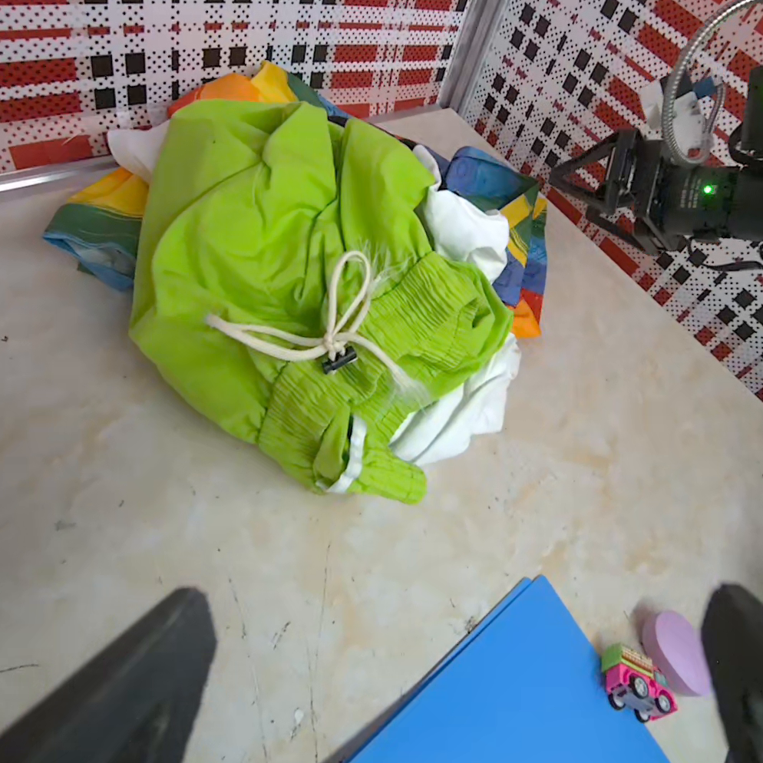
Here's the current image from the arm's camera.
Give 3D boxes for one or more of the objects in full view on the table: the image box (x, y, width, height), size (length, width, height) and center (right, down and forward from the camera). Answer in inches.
1. pink toy car: [602, 643, 75, 79], [2.0, 1.2, 1.2], [7.4, 8.2, 15.3] in

